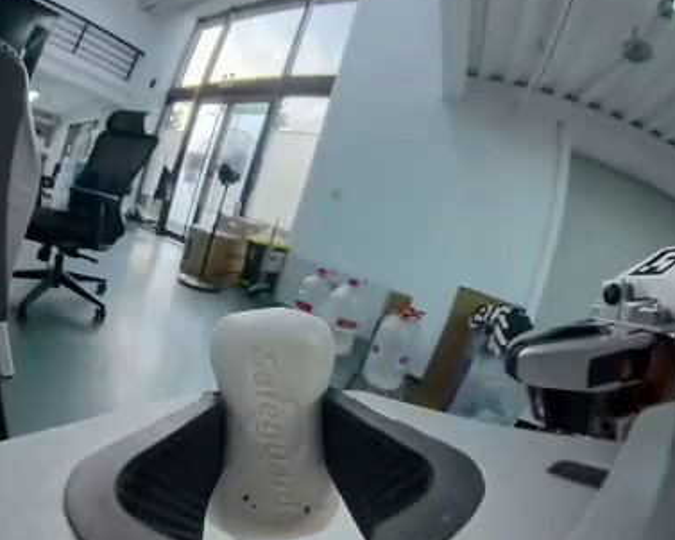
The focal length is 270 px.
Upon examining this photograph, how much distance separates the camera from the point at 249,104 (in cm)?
319.3

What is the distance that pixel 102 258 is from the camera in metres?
1.700

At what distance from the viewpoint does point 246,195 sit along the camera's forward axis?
3.157 meters

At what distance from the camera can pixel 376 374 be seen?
1.771m

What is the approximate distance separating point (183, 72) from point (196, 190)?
8.082 feet

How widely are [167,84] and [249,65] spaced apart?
1.701m

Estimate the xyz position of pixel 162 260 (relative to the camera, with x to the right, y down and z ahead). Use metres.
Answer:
(-1.763, -0.091, 2.348)

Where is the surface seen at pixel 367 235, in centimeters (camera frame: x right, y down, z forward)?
(28.0, -31.4, 248.7)

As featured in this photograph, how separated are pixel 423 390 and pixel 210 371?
1785 mm

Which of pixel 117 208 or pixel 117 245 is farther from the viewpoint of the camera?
pixel 117 245

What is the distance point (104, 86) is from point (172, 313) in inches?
193.15

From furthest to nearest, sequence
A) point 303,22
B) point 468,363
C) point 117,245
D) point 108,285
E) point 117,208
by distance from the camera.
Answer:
1. point 303,22
2. point 117,245
3. point 468,363
4. point 108,285
5. point 117,208

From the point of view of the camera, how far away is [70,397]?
532 millimetres

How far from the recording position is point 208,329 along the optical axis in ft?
4.717

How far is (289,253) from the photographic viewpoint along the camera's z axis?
2.647 meters

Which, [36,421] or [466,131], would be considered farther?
[466,131]

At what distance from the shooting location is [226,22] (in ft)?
10.802

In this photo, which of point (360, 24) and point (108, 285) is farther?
point (360, 24)

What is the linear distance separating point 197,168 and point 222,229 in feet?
4.731

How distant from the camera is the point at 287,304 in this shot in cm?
256.8

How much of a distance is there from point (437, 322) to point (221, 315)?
1.761 metres

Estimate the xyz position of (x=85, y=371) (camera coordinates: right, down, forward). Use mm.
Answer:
(-872, 388, 662)

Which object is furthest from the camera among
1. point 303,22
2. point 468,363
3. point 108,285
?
point 303,22
